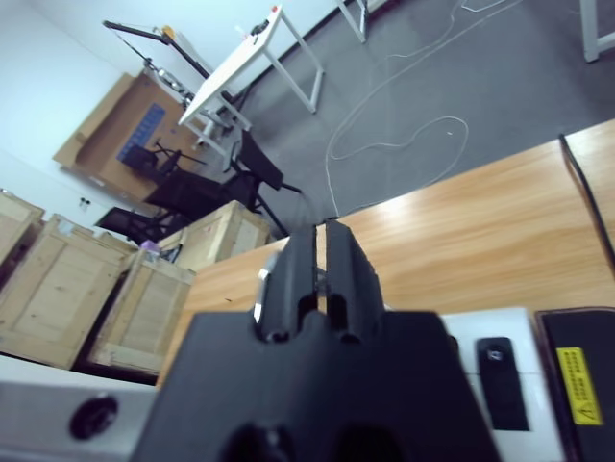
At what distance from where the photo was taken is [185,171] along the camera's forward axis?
1.528 metres

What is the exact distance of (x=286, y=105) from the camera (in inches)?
133.16

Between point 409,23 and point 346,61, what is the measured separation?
2.225 ft

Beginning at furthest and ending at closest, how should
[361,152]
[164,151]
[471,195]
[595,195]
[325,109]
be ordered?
[164,151] → [325,109] → [361,152] → [471,195] → [595,195]

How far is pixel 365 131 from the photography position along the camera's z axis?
212.2 cm

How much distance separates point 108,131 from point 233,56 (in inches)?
86.44

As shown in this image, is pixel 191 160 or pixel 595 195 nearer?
pixel 595 195

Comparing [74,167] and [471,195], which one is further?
[74,167]

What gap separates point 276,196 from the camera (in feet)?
8.137

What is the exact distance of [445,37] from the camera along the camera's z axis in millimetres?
2062

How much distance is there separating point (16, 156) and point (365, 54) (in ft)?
13.242

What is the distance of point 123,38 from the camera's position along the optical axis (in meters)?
3.855

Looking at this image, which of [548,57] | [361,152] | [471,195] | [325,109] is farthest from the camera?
[325,109]

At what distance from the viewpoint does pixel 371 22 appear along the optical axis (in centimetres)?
303.3

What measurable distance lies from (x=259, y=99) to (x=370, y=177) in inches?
122.91

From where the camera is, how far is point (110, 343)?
0.961 meters

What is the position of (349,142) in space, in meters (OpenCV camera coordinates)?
(0.257, -0.775, 2.182)

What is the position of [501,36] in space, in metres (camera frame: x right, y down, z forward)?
(1.137, -1.277, 1.712)

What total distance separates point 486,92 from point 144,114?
465.1 centimetres

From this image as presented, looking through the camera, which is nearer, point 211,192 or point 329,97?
point 211,192

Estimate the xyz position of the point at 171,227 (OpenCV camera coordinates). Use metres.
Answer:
(-1.180, -0.137, 2.336)

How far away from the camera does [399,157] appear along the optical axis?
1.759m

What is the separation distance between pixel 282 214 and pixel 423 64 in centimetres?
151.4
